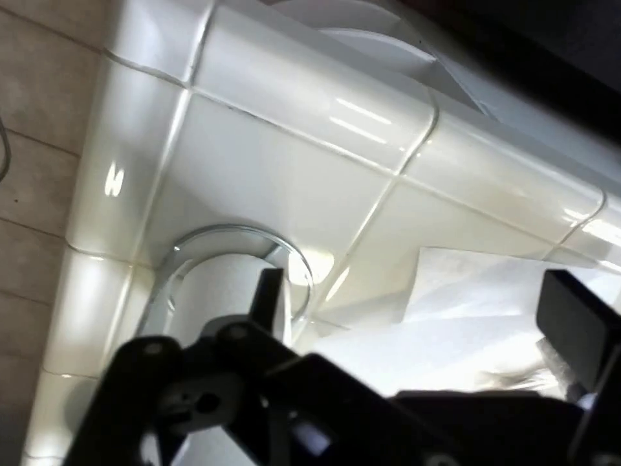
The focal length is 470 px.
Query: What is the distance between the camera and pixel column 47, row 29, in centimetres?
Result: 114 cm.
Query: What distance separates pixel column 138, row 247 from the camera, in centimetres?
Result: 37 cm.
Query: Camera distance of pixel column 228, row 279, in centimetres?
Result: 35 cm.
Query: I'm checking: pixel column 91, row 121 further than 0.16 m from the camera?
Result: Yes.
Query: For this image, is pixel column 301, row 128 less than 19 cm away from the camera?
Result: No.
